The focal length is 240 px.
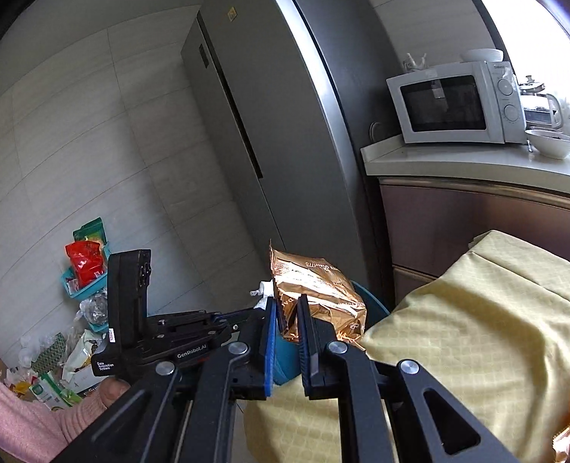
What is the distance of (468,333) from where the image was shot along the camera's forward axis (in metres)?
0.171

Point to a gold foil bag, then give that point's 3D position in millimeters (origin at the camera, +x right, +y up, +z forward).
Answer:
(313, 287), at (18, -34, 138)

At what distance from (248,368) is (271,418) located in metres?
0.171

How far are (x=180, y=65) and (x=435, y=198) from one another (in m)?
1.511

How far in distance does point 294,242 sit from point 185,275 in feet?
2.329

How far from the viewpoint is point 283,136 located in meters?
0.754

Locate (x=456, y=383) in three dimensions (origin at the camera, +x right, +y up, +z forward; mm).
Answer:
(154, -132, 133)

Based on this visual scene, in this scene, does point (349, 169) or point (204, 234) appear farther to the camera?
point (204, 234)

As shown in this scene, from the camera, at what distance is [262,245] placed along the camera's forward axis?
139.5 cm

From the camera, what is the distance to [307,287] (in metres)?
0.137

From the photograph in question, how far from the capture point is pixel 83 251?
2.646ft

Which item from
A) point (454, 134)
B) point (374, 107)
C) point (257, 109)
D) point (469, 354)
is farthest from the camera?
point (257, 109)

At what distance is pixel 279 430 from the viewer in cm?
15.8

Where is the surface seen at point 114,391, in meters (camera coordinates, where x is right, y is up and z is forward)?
(-0.137, -0.125, 0.116)

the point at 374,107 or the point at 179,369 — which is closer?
the point at 179,369

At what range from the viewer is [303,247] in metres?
1.013

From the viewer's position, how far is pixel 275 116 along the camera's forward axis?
0.730 metres

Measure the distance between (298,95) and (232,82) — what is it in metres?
0.398
